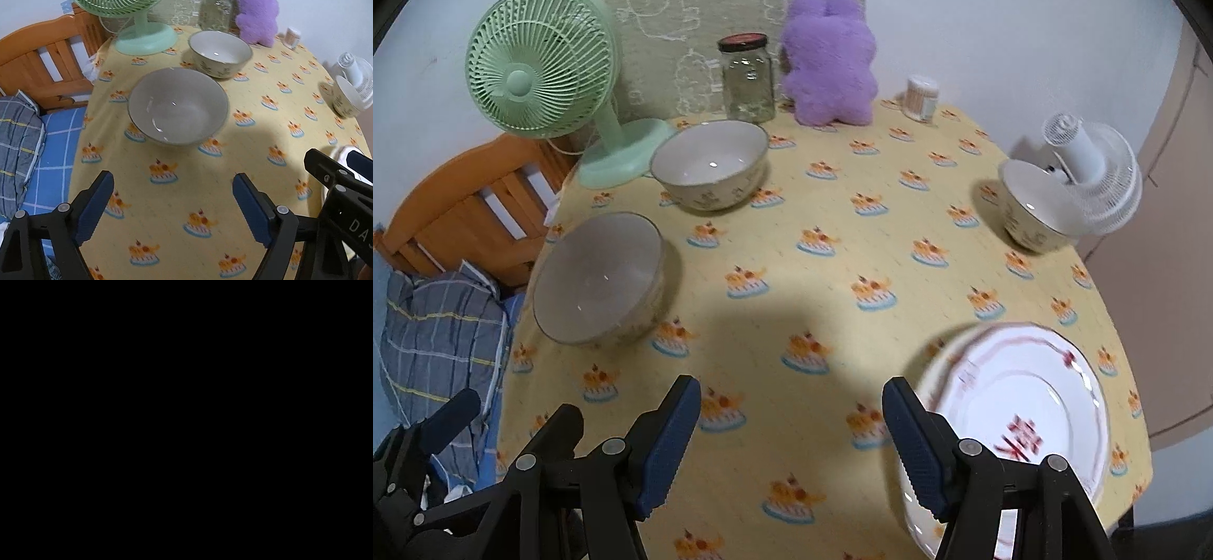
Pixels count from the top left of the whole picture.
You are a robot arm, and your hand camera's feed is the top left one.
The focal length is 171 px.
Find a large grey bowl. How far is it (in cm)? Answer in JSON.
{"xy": [178, 105], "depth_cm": 26.3}
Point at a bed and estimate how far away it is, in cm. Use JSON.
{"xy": [58, 136], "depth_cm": 60.4}
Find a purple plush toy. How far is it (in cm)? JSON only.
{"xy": [257, 9], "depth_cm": 35.8}
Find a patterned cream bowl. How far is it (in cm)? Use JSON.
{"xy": [220, 53], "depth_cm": 34.2}
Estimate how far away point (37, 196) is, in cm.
47.2
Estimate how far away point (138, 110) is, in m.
0.217
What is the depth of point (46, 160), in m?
0.551
